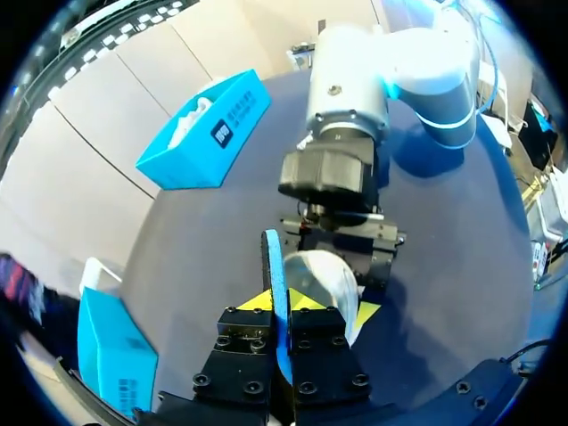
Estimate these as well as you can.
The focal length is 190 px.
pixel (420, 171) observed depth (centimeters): 23.9
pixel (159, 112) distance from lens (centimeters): 132.7
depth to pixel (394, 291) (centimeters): 18.1
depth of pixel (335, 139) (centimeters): 16.2
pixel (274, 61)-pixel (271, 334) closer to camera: pixel (271, 334)
